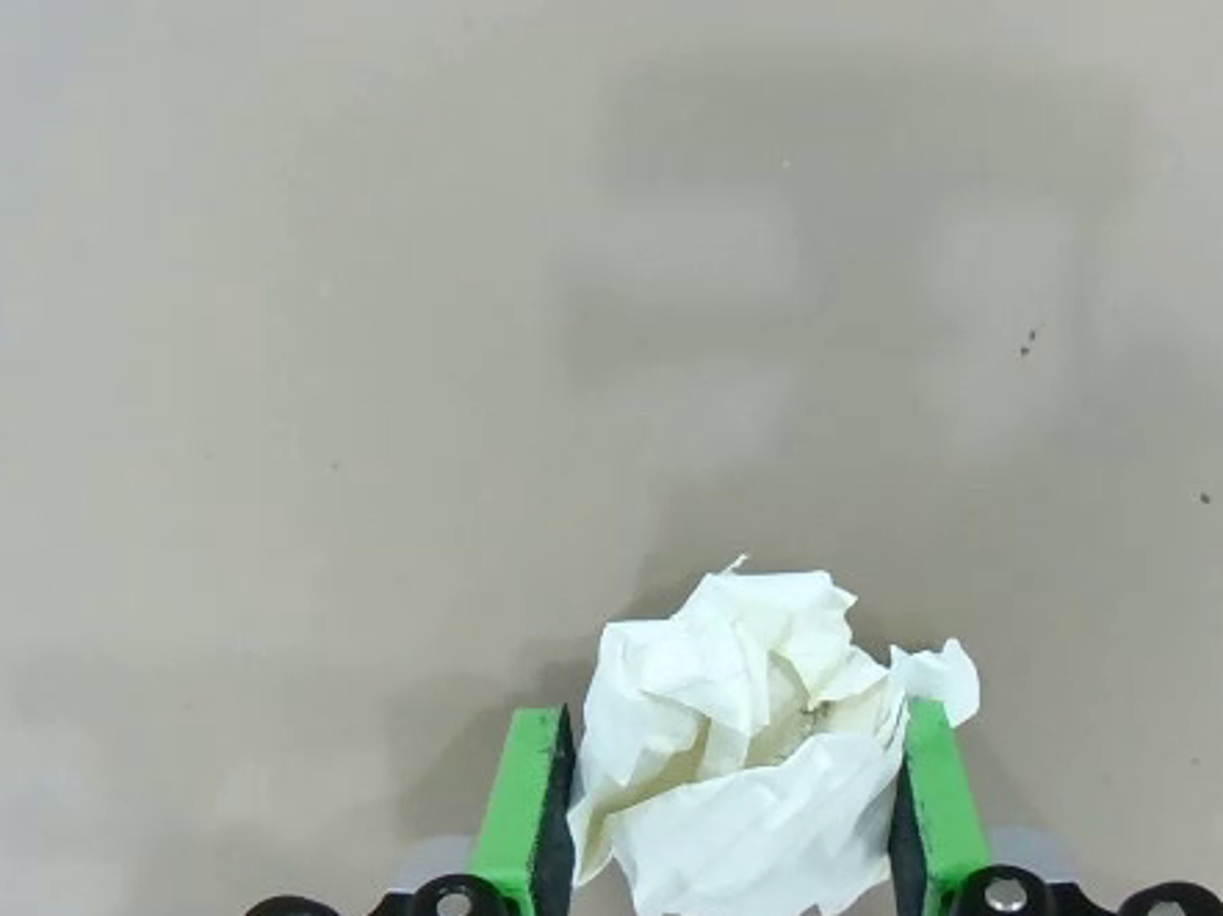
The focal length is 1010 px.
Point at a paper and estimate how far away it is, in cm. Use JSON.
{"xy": [737, 762], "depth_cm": 12.9}
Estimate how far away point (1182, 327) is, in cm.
14.0
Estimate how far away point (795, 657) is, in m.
0.13
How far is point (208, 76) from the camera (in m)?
0.15
